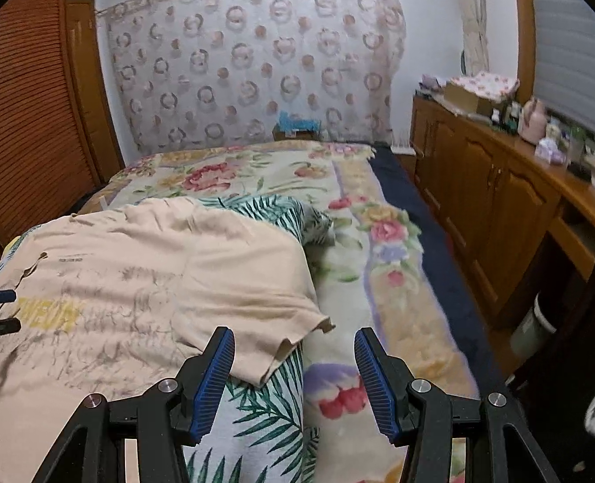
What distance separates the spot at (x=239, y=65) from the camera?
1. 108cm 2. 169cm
2
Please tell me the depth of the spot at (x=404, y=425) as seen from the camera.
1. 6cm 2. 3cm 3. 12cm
1
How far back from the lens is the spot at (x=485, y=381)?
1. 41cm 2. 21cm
1
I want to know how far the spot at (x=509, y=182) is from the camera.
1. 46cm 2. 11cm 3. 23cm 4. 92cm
4
